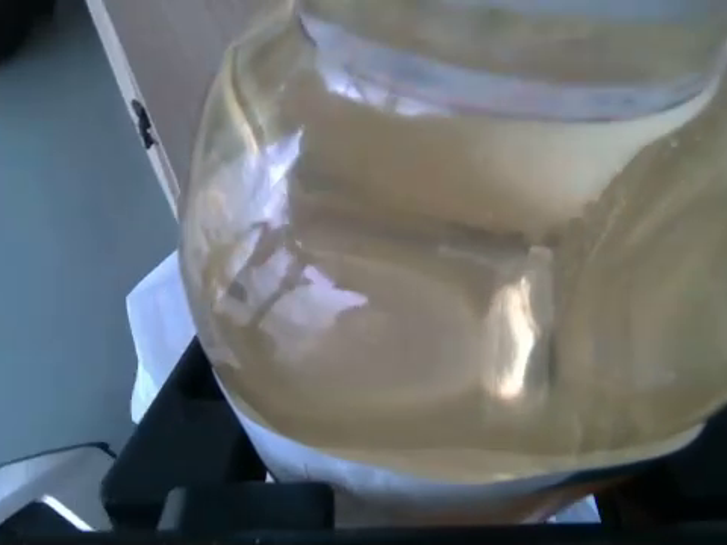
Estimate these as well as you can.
Report the depth value at the spot at pixel (50, 348). I need it in cm. A rough figure will do. Spell it out.
one hundred four centimetres

How far does the camera sit from the spot at pixel (96, 401) (cm)? A rough figure will do. Spell it out.
one hundred centimetres

Distance of the spot at pixel (73, 244) from the lens (cm)? A rough figure will do. Spell it out.
one hundred seventeen centimetres

